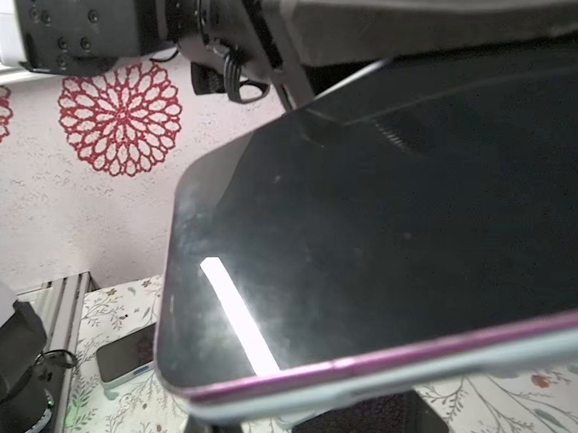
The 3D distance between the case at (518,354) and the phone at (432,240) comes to 0.020 m.
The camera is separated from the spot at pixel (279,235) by 0.085 m.
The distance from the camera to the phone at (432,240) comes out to 0.071 m.
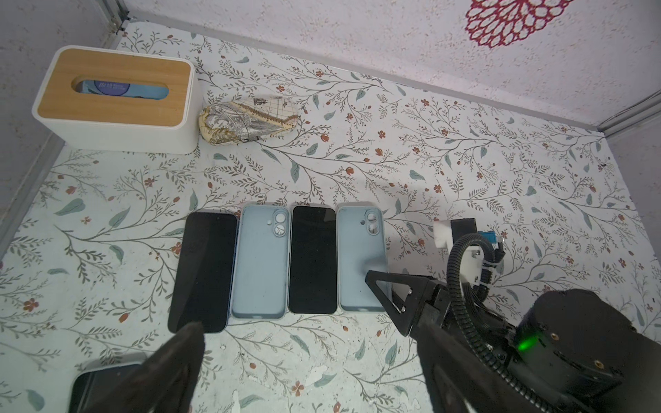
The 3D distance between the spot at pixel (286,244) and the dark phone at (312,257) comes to 0.043 m.
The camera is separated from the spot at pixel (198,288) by 0.301 m.
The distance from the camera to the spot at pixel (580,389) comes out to 0.164 m.
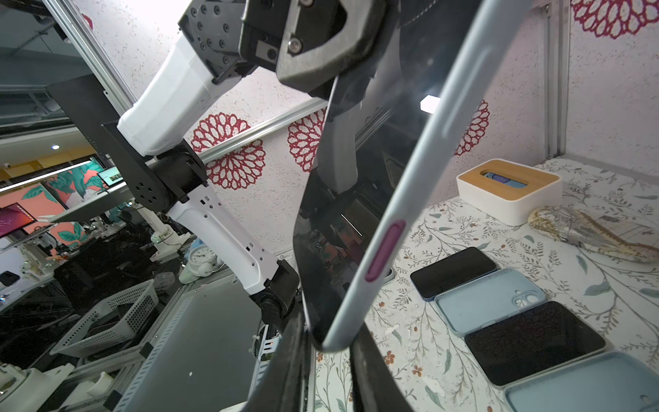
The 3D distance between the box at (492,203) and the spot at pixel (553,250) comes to 0.135 m.
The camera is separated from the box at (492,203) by 0.518 m.
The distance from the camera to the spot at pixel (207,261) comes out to 0.839 m.
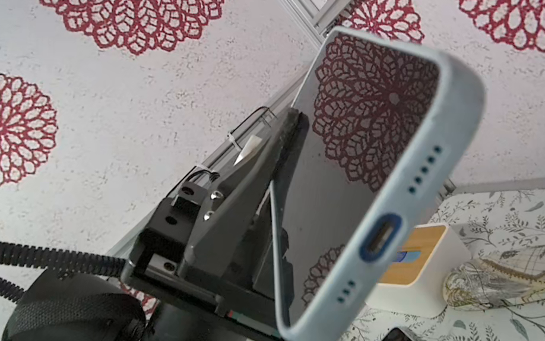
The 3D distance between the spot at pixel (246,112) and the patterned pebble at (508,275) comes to 0.495 m.
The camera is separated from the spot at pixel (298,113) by 0.191 m.
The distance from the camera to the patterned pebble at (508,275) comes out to 0.474 m.
